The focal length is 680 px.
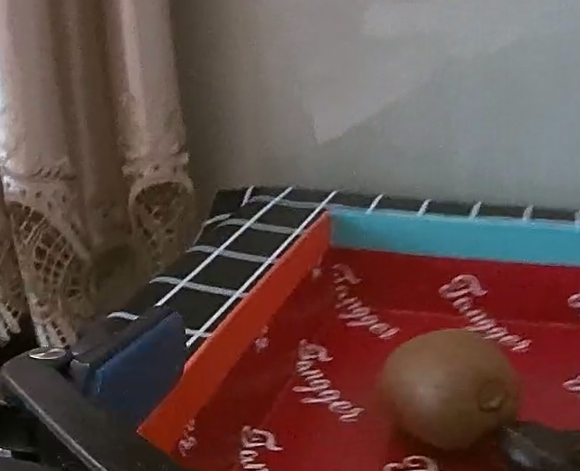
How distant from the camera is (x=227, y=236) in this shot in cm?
46.9

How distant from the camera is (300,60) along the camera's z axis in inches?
21.41

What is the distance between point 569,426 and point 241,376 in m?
0.136

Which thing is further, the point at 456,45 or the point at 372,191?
the point at 372,191

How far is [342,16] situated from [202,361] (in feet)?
1.167

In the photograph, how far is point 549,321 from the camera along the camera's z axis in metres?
0.326

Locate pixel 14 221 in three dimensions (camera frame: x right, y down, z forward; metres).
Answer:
(-0.229, -0.006, 0.530)

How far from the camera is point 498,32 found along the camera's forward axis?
1.524 feet

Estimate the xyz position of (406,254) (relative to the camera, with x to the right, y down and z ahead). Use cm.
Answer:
(6.0, 1.0, 34.5)

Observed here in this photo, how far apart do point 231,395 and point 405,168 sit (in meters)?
0.323

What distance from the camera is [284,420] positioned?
0.285 m

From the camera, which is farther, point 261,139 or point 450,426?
point 261,139

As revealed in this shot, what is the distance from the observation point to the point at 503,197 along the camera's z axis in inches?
20.05

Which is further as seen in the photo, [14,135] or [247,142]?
[247,142]

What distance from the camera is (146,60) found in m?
0.539

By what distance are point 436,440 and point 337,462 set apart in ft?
0.135

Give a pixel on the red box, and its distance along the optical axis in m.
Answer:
(479, 240), 0.328 m

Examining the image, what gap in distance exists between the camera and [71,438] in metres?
0.080
